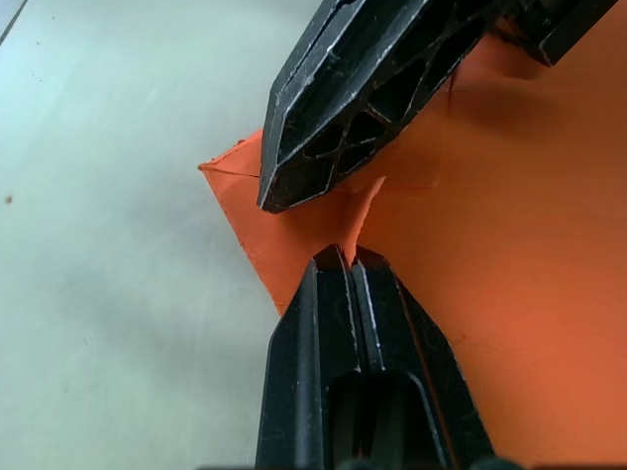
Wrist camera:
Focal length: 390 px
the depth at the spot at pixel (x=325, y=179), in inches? About 3.8 inches
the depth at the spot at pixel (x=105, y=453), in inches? About 3.8 inches
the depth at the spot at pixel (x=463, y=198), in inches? About 3.8 inches
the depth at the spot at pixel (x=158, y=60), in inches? About 5.5 inches
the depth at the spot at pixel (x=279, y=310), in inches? About 4.0 inches
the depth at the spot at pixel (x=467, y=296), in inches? About 3.6 inches
